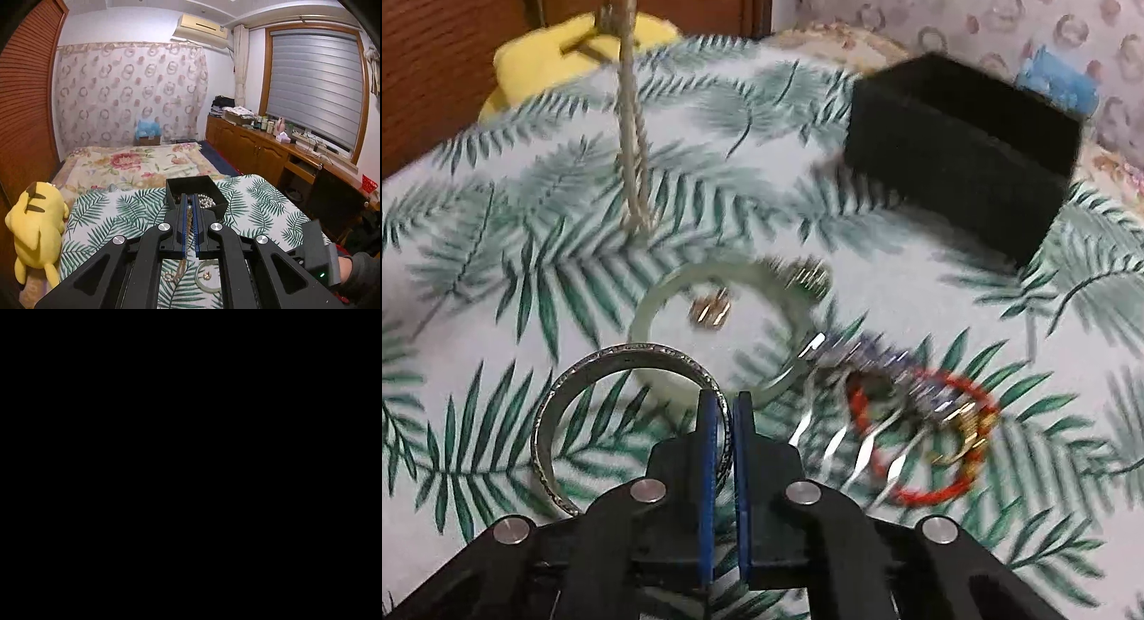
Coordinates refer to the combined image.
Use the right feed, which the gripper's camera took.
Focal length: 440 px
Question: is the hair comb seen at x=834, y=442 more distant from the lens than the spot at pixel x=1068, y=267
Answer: no

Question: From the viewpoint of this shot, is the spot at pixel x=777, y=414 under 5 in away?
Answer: no

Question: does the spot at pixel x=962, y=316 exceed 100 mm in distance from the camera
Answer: yes

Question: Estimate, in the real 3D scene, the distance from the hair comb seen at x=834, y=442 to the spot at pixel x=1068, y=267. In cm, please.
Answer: They're about 18.1 cm apart.

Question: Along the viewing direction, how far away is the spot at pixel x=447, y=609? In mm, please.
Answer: 43 mm or so.

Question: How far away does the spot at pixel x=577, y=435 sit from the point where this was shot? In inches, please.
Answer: 5.6 in, roughly.

